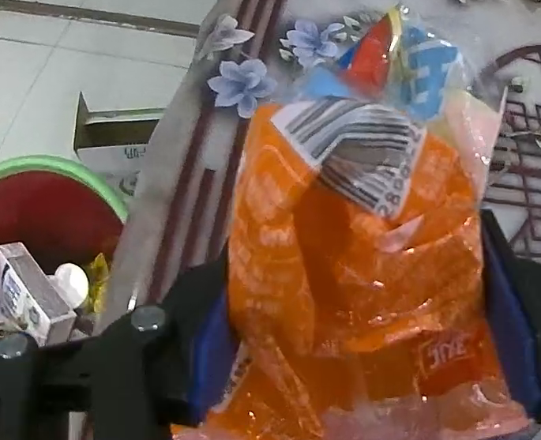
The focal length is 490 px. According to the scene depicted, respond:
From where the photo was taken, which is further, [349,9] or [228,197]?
[349,9]

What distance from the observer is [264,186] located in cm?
9.2

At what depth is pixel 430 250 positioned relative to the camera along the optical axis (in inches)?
3.64

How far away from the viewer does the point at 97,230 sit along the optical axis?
486 millimetres

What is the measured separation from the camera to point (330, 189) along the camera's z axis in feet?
0.30

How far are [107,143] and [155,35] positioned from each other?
22.31 inches

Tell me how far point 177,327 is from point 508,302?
6.1 cm

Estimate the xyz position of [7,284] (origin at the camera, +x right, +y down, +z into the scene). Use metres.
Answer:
(-0.281, 0.084, 0.464)

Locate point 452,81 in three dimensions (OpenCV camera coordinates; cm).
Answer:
(4.4, -3.3, 10.8)

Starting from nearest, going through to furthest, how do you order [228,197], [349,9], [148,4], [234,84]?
[228,197], [234,84], [349,9], [148,4]

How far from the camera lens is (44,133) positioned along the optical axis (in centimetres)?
123.7

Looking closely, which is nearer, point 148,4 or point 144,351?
point 144,351

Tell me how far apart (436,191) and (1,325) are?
1.657 ft

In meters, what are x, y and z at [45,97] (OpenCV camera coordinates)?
(-0.671, -0.311, 1.288)

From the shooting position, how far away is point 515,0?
522 mm

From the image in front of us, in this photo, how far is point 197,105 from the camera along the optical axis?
0.39 m

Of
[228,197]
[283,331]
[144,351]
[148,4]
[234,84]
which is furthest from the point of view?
[148,4]

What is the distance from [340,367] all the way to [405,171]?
1.80 inches

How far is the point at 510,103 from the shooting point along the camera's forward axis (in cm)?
43.1

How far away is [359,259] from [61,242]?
499 millimetres

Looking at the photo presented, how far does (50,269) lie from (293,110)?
0.53 meters

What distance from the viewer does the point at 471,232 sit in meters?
0.09

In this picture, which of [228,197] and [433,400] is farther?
[228,197]
